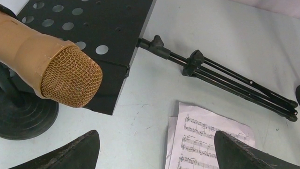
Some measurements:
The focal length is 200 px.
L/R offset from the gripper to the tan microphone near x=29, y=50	0.089 metres to the left
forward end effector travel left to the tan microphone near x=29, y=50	0.041 metres
